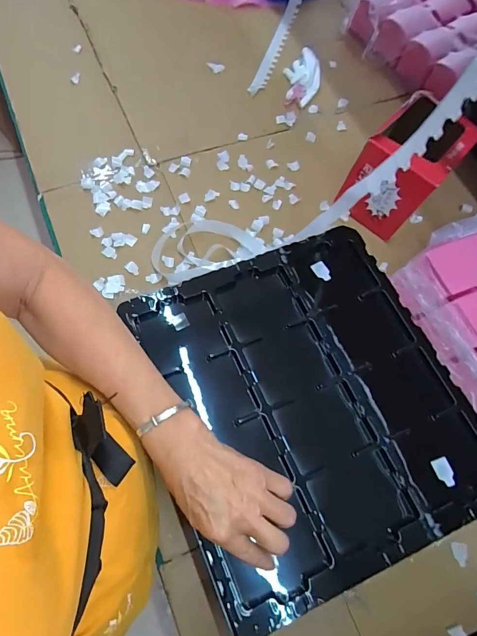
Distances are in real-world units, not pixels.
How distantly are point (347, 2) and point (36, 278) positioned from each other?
3.630ft

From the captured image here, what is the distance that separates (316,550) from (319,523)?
0.026 m

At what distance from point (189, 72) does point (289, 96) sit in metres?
0.320

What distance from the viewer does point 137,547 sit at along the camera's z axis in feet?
1.012

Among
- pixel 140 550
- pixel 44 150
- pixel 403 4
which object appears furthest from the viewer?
pixel 44 150

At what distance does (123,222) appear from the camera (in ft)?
2.113

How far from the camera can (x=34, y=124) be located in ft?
3.737

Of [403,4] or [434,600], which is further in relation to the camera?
[403,4]

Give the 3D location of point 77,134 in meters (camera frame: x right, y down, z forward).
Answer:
(-0.491, -0.552, 1.119)

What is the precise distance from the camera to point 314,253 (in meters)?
0.512

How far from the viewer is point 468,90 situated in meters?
0.343

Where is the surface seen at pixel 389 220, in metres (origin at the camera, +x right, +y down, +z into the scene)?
(0.256, -0.166, 0.669)

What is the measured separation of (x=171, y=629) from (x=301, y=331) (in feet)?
3.494

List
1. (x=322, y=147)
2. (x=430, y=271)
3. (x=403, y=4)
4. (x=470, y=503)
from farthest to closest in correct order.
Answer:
(x=403, y=4), (x=322, y=147), (x=430, y=271), (x=470, y=503)

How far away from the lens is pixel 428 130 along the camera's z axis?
378 millimetres

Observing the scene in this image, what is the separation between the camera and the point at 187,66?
963mm

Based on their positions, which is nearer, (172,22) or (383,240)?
(383,240)

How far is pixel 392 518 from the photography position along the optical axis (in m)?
0.390

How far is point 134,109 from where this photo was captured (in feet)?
3.551

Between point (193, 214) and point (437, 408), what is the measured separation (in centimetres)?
47.5

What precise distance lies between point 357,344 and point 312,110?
0.577 metres

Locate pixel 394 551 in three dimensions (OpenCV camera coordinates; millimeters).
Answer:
(157, 238, 377)

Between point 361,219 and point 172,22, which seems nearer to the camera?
point 361,219
